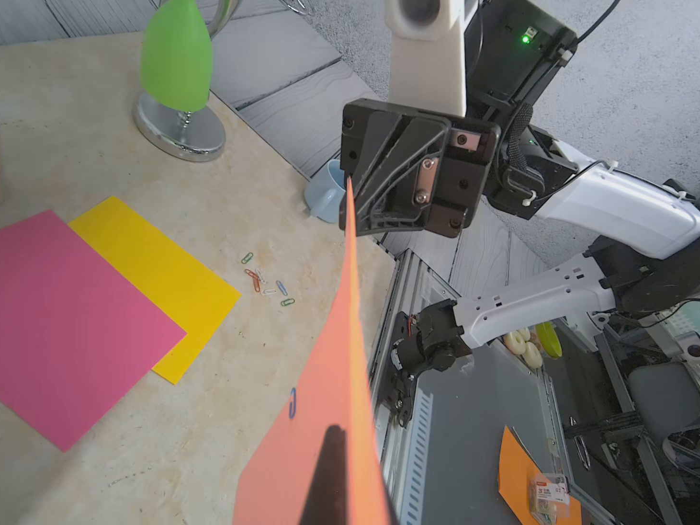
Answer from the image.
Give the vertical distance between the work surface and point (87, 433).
0.000 metres.
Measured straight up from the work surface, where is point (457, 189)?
0.341 metres.
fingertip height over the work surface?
0.317 metres.
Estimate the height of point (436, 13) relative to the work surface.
0.392 metres.
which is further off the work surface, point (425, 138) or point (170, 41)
Point (425, 138).
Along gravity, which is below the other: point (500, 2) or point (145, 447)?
Point (145, 447).
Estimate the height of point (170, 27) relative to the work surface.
0.198 metres.
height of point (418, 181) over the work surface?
0.334 metres.
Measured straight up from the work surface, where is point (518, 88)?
0.393 metres.
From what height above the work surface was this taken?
0.402 metres.
